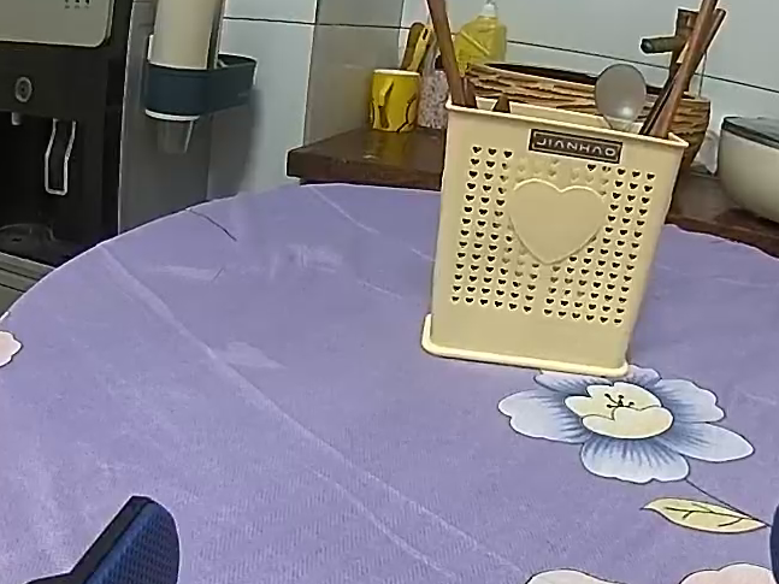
Is the width of the cream perforated utensil holder at (x=549, y=199) over 28 centimeters? True or false?
false
Assuming the camera doesn't move, which way should the cream perforated utensil holder at (x=549, y=199) be pushed sideways so it sits in the horizontal centre of the image?
left
Which way, right or left, should the woven basket at (x=529, y=84) be shifted to be centred horizontally in the image?
left
